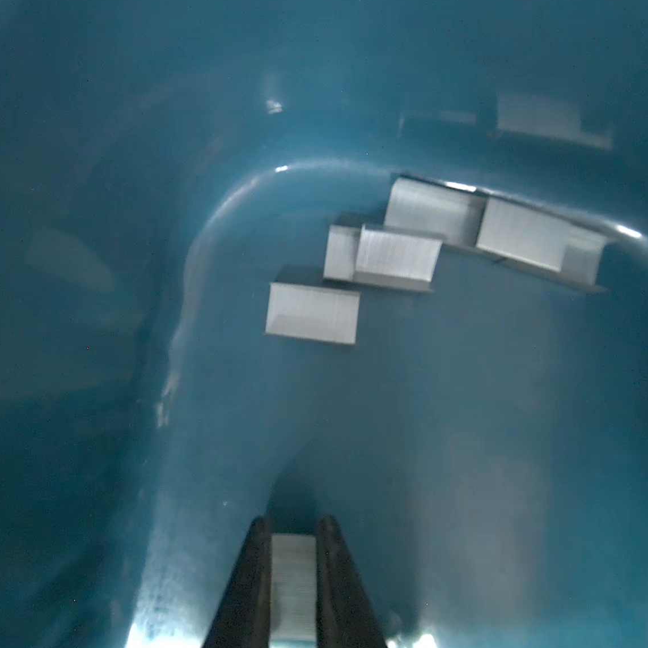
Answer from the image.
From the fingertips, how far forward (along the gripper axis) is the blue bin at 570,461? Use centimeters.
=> 0.9
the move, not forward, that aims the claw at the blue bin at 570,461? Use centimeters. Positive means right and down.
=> (7.1, -1.3)
